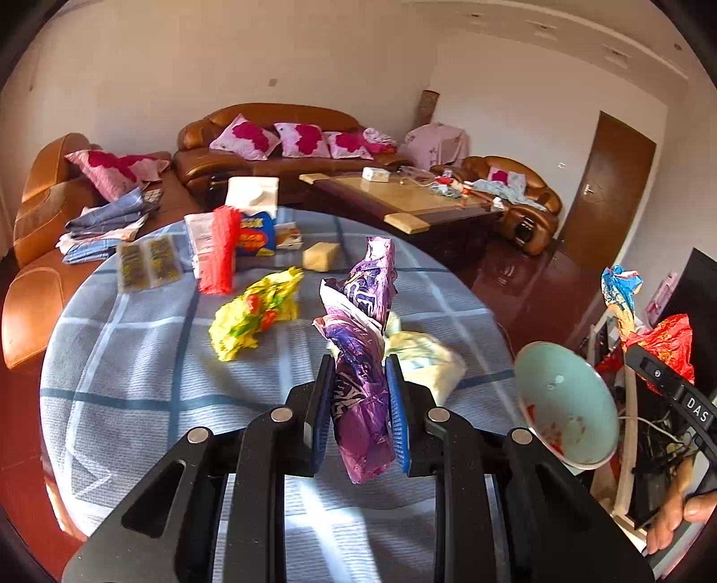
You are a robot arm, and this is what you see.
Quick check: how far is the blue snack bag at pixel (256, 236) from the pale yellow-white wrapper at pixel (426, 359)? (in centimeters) I'd say 28.5 centimeters.
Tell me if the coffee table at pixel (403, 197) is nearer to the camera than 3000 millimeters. yes
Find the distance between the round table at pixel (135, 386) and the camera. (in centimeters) Depth: 18.0 centimeters.
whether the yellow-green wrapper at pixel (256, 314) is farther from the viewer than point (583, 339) no
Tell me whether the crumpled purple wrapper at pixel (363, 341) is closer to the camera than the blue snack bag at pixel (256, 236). yes
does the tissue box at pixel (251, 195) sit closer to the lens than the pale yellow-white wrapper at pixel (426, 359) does no
